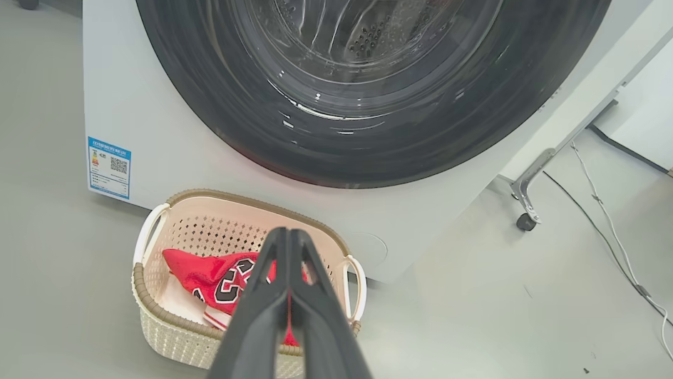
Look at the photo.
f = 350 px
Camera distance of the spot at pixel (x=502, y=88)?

16.2 inches

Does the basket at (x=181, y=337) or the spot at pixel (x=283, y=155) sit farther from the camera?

the spot at pixel (x=283, y=155)

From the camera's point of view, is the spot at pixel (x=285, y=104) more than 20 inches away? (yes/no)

no

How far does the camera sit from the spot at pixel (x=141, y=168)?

20.0 inches

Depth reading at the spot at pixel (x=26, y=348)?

14.2 inches

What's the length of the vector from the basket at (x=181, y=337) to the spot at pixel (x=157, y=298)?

4.8 inches

